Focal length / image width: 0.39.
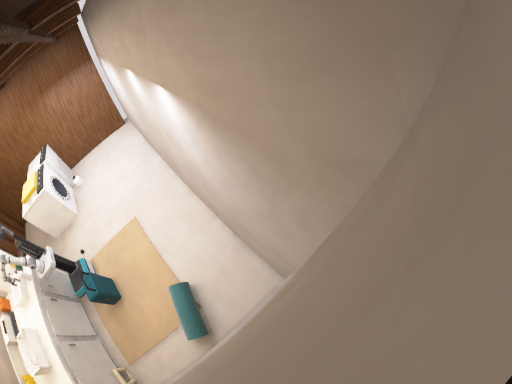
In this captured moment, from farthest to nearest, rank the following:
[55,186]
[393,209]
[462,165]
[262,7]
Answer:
[55,186], [262,7], [393,209], [462,165]

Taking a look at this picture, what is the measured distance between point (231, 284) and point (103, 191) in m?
2.807

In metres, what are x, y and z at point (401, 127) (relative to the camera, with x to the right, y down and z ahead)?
(0.255, -0.113, 0.271)

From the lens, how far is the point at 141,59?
35.74 inches

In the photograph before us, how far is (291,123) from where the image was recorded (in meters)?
0.484

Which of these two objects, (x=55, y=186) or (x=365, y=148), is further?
(x=55, y=186)

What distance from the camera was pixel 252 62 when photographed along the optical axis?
1.380 feet

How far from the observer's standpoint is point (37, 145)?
2.230m

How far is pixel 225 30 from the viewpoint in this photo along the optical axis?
0.389 metres

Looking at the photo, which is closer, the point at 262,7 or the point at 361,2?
the point at 361,2

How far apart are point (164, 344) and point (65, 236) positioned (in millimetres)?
2709

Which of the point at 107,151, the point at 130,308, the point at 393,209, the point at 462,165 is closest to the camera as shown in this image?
the point at 462,165

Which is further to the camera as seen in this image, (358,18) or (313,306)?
(358,18)

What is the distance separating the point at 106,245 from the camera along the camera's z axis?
2.344 metres

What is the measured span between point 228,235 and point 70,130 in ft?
13.363

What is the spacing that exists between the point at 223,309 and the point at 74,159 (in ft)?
14.840

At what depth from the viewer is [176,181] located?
2.907 m

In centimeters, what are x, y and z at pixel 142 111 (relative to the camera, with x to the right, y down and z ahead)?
(-129.9, -92.1, 189.5)

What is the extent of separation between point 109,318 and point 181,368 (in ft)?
3.907

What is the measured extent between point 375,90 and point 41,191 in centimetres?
392.4

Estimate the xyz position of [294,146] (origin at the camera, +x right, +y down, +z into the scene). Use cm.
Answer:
(10.7, -12.7, 53.8)

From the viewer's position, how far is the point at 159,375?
1.472 m

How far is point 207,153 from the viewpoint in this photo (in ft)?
3.730
